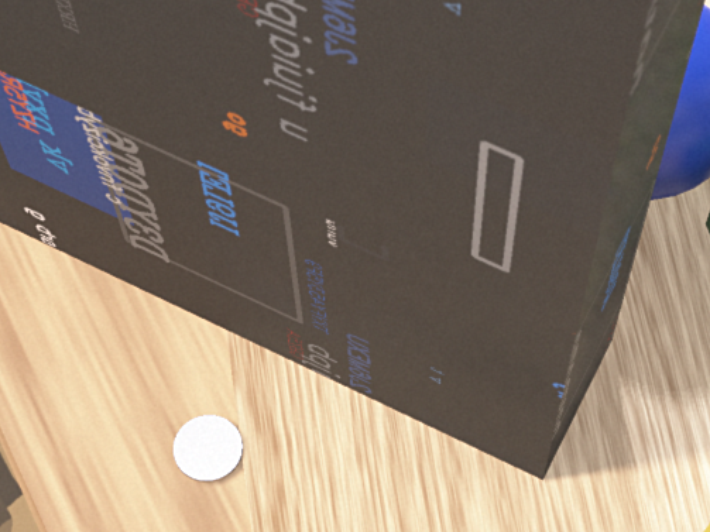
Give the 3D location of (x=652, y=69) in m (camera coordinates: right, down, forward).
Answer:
(0.058, -0.039, 0.347)

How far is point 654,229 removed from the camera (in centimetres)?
57.1

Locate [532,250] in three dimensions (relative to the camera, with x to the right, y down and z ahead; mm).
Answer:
(41, -4, 405)

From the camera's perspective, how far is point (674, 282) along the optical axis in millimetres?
563

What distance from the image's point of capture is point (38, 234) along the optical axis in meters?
0.57

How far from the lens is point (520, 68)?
34.1 cm

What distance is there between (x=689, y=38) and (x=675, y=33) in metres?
0.03

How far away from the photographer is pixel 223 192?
46.5 cm

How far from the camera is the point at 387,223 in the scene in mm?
432

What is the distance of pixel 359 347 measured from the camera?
51.5cm

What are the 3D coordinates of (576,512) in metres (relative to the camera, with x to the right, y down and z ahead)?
(0.067, 0.074, 0.531)

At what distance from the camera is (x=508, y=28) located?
331mm

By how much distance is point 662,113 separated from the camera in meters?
0.40
